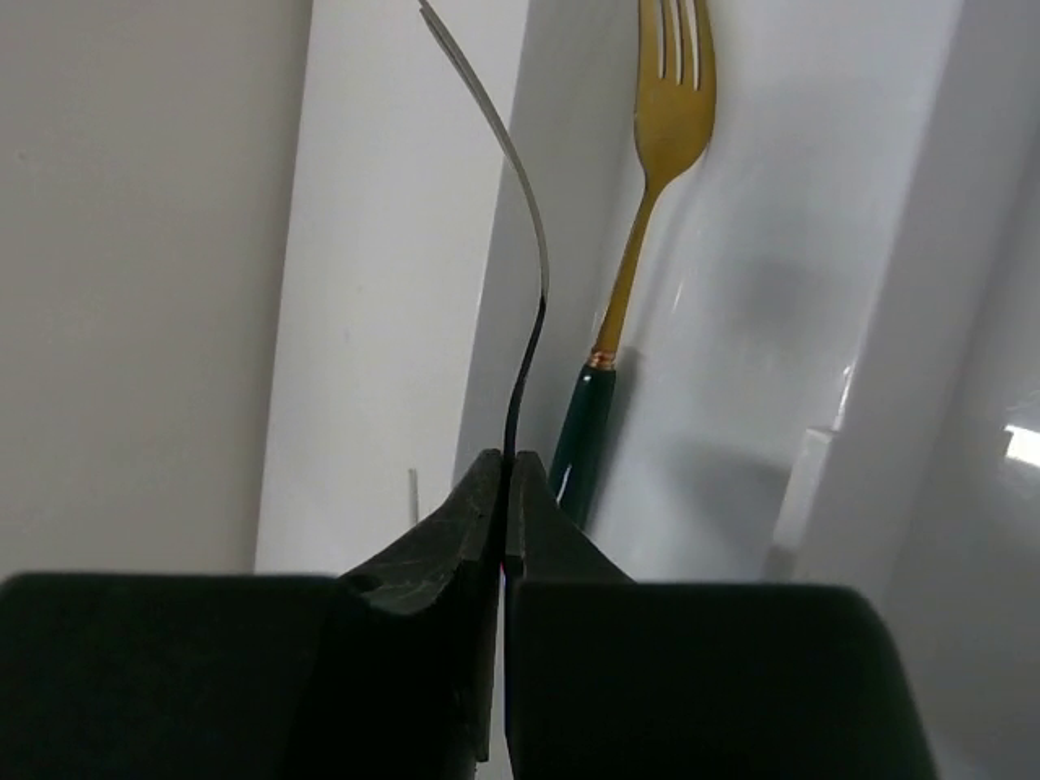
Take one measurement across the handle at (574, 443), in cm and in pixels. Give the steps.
True span ≈ 1.3 cm
Edge pixels: (558, 440), (601, 449)
Apparent span = sqrt((601 - 558)^2 + (449 - 440)^2) = 44 px
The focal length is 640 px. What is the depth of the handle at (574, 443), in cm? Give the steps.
Distance from the camera = focal length * true span / apparent span = 640 * 1.3 / 44 = 18.9 cm
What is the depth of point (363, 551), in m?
0.351
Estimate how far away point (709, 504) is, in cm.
15.8
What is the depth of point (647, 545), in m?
0.174
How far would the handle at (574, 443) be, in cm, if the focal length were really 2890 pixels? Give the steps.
Distance from the camera = focal length * true span / apparent span = 2890 * 1.3 / 44 = 85.4 cm
